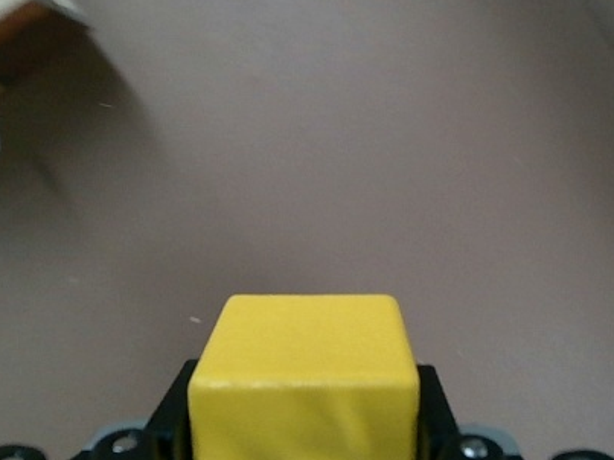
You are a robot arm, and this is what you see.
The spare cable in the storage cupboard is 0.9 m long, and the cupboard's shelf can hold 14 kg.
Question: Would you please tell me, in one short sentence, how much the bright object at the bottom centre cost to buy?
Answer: I can't tell its price from the photo.

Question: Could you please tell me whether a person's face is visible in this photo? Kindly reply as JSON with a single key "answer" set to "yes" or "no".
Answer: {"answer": "no"}

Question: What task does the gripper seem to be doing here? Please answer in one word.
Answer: Grasping

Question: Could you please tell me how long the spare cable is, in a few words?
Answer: 0.9 m long

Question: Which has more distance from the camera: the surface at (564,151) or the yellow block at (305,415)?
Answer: The surface at (564,151).

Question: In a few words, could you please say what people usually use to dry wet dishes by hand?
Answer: A tea towel

